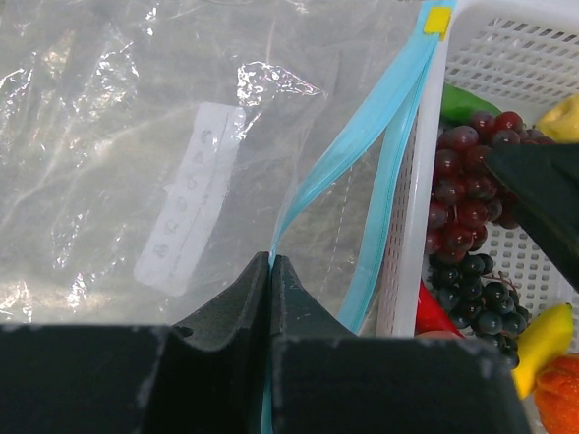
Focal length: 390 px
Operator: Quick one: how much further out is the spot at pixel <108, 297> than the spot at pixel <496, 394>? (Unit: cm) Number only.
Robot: 26.0
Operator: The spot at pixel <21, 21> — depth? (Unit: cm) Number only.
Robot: 27.0
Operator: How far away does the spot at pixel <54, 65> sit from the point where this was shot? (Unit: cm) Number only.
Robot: 27.6
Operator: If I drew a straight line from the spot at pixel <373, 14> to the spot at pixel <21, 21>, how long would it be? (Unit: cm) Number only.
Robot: 27.2
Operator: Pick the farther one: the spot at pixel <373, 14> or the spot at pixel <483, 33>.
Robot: spot at pixel <373, 14>
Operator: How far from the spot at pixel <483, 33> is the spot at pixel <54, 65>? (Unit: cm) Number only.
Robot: 30.2
